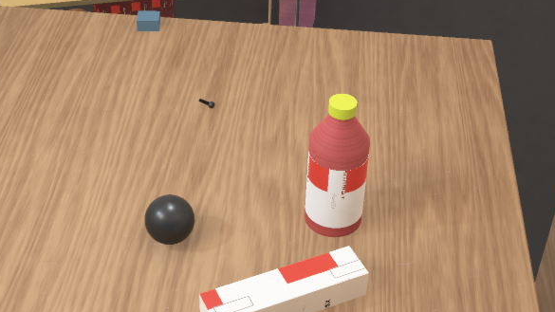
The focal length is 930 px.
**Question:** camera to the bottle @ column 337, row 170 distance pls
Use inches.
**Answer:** Approx. 39.9 inches.

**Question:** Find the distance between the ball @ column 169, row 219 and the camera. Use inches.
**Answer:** Approx. 40.4 inches.

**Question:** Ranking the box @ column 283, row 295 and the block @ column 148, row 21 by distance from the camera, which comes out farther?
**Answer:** The block.

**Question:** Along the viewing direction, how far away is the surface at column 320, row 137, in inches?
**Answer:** Approx. 39.8 inches.

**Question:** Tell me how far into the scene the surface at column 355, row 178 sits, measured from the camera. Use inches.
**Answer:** Approx. 40.5 inches.

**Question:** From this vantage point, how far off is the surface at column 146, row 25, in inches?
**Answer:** Approx. 55.4 inches.

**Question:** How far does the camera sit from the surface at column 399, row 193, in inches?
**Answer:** Approx. 44.9 inches.

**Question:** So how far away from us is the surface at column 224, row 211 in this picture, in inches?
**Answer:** Approx. 43.7 inches.

